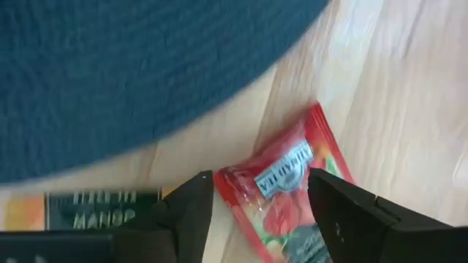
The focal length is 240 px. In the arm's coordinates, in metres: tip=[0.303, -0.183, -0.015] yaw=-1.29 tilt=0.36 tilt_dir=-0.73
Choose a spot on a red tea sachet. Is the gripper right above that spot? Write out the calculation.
Red tea sachet: at (281, 182)
Where the gripper would land: (257, 175)
Gap right in the picture ≈ 0.006 m
Gap up in the picture ≈ 0.000 m
Picture right, in the arm's axes = (cos(yaw), sin(yaw)) = (cos(-1.29), sin(-1.29)) = (0.277, -0.961)
Picture up, in the arm's axes = (-sin(yaw), cos(yaw)) = (0.961, 0.277)
Move = gap right · picture right + gap up · picture up = 0.006 · (0.277, -0.961) + 0.000 · (0.961, 0.277) = (0.002, -0.006) m
New position = tip + move = (0.303, -0.183) + (0.002, -0.006) = (0.305, -0.189) m
Length of the move = √(0.002² + (-0.006)²) = 0.006 m
Lined up (within 0.02 m)? 0.006 < 0.02, so yes
